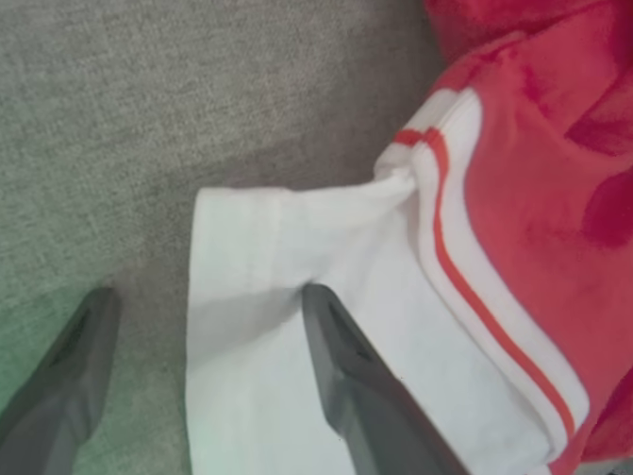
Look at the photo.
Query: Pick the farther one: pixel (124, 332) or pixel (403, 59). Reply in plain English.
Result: That would be pixel (403, 59).
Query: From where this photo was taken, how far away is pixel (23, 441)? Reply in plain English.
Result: 58 millimetres.
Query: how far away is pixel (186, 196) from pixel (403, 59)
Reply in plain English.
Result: 67 millimetres
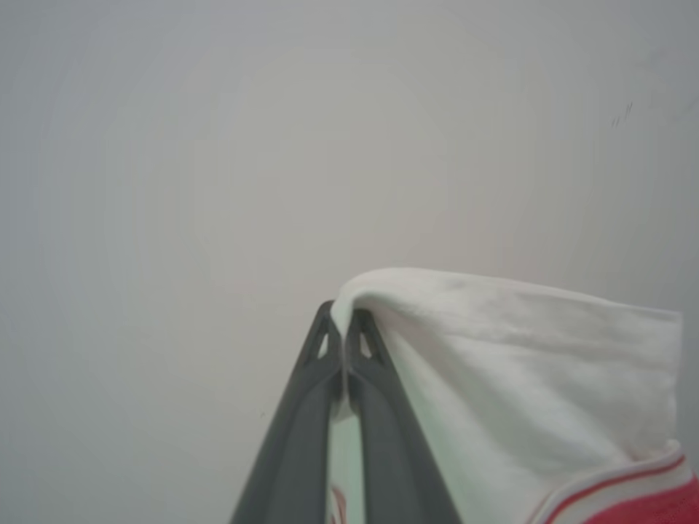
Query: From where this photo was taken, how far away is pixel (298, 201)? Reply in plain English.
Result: 317 millimetres.
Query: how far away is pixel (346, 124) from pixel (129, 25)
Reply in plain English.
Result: 209 millimetres
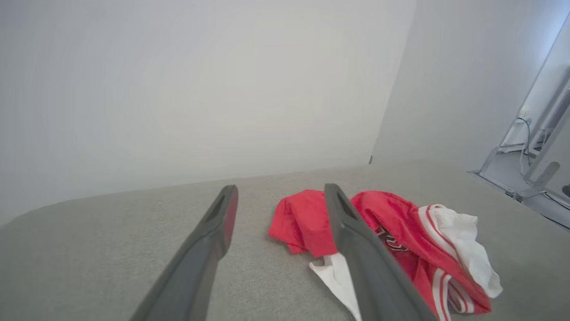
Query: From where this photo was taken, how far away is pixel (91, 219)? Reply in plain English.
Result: 354 millimetres.
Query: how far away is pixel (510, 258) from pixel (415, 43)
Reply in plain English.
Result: 636 millimetres
